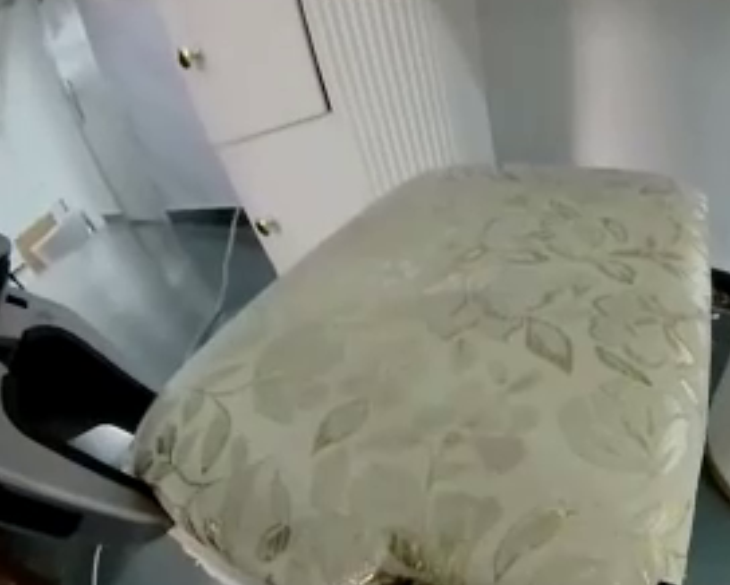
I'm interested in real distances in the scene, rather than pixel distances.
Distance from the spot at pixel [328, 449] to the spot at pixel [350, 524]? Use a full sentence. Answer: Going straight from the spot at pixel [350, 524] to the spot at pixel [328, 449] covers 2.6cm.
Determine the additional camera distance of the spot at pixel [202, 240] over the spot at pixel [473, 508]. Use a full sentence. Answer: The depth of the spot at pixel [202, 240] minus the depth of the spot at pixel [473, 508] comes out to 189.6cm.
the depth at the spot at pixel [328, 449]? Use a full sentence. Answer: From the viewpoint of this photo, the spot at pixel [328, 449] is 12.6cm away.
